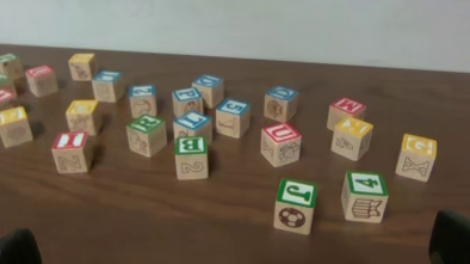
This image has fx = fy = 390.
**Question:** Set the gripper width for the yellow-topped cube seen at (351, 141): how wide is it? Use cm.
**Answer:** about 3.7 centimeters

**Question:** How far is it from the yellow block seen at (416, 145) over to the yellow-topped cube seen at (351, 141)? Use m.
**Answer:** about 0.060 meters

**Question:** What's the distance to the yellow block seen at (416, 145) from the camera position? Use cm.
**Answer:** about 37.0 centimeters

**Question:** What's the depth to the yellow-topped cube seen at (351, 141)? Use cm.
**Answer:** about 39.1 centimeters

